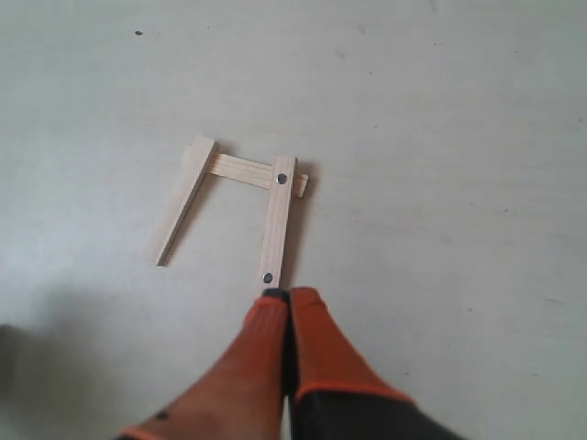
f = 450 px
How much distance separates the camera from the point at (34, 382)? Answer in centimeters.

Estimated at 37.5 centimeters.

Check whether the distance from the camera to the point at (545, 315) is below 48 centimeters. Reply YES or NO.

YES

Give the 3D distance separating the point at (34, 382) and the point at (311, 84). Answer in centimeters.

It's about 33.4 centimeters.

I'd like the distance from the camera to the point at (510, 410). Answer in centimeters.

About 28.0 centimeters.

does the camera sit more than 90 centimeters from the point at (311, 84)
Reply YES or NO.

NO

How far would I have to move to get from the point at (52, 187) to the point at (307, 58) in a straight line? Answer in centimeters.

It's about 25.8 centimeters.

how far is the point at (545, 315) from the point at (510, 410) in real life
Answer in centimeters.

Close to 6.2 centimeters.

Tell me the distance from the viewpoint to the point at (56, 234). Answer in centimeters.

40.4 centimeters or so.

